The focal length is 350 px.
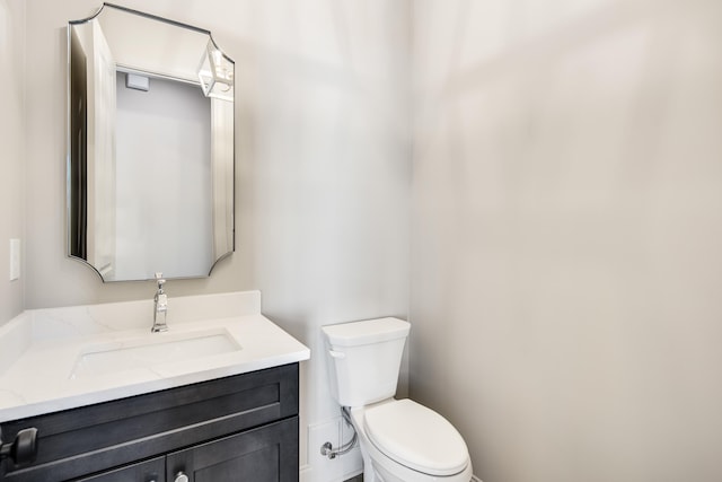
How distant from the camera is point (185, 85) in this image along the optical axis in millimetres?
1425

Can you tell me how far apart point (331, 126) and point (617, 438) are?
172cm

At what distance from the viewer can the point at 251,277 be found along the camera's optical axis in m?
1.59

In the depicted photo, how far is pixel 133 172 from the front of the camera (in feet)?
4.40

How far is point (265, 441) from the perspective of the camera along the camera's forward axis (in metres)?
1.07

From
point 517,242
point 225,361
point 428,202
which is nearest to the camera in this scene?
point 225,361

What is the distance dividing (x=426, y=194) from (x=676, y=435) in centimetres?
136

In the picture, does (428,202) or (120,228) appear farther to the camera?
(428,202)

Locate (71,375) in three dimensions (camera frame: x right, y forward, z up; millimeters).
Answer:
(-808, 974, -375)

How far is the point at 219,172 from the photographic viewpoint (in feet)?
4.90

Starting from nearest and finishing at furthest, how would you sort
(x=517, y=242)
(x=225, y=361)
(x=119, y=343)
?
(x=225, y=361)
(x=119, y=343)
(x=517, y=242)

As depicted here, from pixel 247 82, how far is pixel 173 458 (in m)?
1.44

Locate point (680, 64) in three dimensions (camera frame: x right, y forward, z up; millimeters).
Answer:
(935, 1019, 514)

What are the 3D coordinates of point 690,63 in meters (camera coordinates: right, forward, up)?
(0.95, 1.00, 0.51)

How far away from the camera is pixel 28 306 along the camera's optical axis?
1190 millimetres

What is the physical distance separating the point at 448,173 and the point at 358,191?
48 centimetres

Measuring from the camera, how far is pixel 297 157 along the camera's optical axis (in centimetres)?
169

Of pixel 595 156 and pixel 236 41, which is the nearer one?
pixel 595 156

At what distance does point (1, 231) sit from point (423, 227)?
1697 mm

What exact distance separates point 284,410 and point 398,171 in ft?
4.59

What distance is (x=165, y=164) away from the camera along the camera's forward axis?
140 cm

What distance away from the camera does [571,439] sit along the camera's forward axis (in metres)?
1.29
